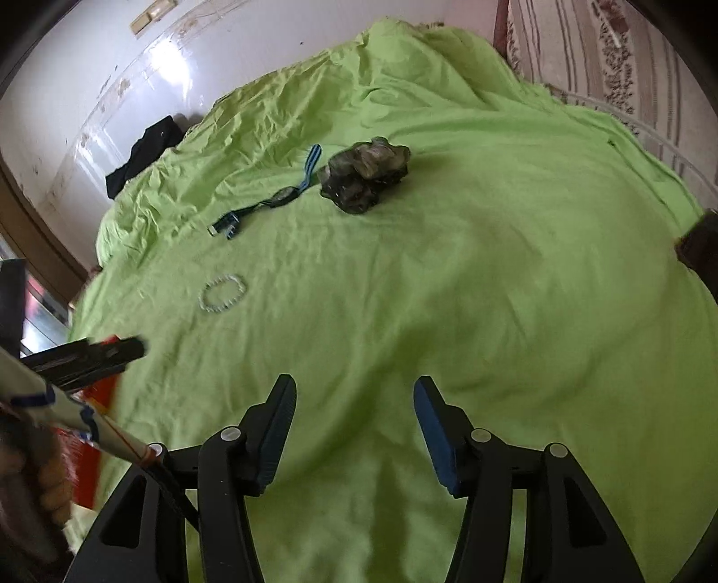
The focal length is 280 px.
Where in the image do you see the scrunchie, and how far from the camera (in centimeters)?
(366,180), 22.5 centimeters

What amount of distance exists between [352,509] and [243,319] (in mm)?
183

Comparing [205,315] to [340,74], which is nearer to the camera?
[205,315]

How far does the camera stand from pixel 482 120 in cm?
23.1

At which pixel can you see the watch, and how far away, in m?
(281, 195), 0.364 m

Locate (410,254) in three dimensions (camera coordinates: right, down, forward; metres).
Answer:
(0.041, -0.039, 0.195)

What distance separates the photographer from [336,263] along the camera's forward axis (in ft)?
0.741

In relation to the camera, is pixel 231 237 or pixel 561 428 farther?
pixel 231 237

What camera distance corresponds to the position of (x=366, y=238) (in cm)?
22.7

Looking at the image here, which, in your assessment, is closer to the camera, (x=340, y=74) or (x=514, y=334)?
(x=514, y=334)

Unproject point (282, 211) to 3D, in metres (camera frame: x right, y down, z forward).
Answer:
(-0.093, -0.126, 0.336)

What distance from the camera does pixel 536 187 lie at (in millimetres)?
176

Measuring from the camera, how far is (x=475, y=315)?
0.480 ft

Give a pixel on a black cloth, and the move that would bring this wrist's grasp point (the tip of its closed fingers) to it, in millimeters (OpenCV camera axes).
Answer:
(144, 155), offset (-595, -468, 385)

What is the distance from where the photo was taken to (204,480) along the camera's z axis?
0.053 metres

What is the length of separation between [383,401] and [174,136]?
2.715 feet

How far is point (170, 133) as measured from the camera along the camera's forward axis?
518 mm

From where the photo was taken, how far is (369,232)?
0.755ft

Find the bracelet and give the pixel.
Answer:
(223,293)

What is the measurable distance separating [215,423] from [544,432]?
0.208m

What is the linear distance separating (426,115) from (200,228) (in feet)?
1.323
